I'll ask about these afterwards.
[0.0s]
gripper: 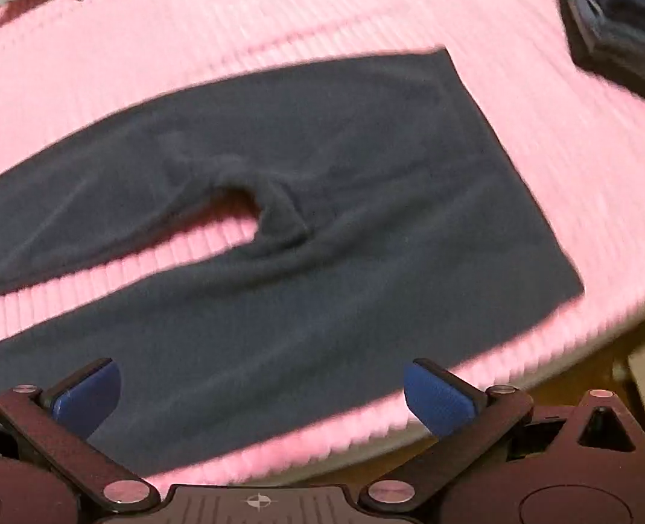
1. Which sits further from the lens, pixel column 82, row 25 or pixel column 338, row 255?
Pixel column 82, row 25 is further away.
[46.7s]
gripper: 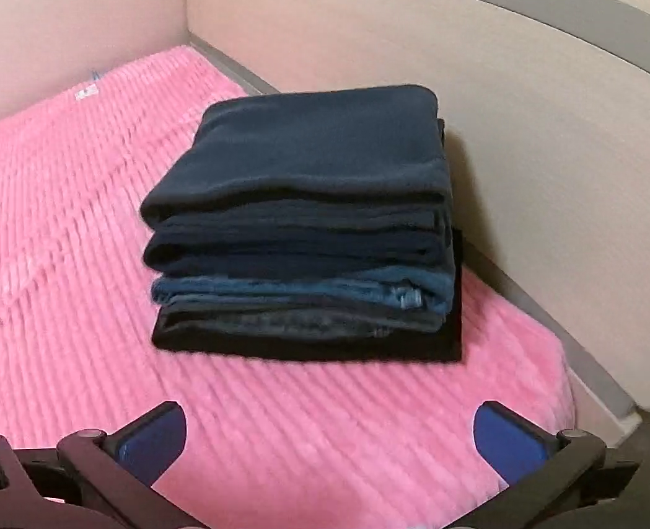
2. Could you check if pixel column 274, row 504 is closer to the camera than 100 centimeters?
yes
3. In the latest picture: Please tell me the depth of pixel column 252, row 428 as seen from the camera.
I'd estimate 49.8 centimeters.
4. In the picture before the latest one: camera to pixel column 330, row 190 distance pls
The depth is 42.9 centimeters.
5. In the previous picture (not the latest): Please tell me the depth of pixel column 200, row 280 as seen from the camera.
Around 39.4 centimeters.
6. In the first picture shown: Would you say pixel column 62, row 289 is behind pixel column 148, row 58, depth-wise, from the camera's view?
no
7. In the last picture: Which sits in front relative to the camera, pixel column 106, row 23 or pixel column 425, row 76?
Pixel column 425, row 76, it seems.
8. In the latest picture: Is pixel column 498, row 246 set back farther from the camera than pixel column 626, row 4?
yes
